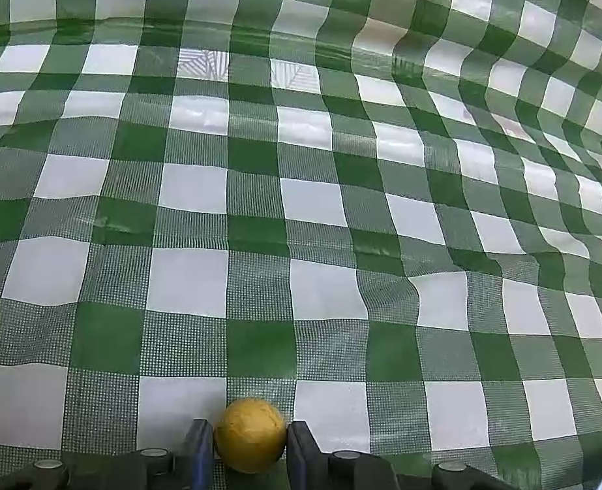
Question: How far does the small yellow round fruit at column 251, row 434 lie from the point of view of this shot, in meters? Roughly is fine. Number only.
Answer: 0.13

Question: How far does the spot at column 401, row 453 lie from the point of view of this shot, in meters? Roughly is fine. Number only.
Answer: 0.18

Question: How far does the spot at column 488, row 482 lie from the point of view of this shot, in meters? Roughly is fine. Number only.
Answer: 0.08

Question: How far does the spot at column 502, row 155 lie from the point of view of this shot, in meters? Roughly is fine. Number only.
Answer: 0.33

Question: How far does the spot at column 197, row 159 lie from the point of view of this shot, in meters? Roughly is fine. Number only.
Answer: 0.24

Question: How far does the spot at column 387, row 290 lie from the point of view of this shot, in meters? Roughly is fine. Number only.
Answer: 0.23

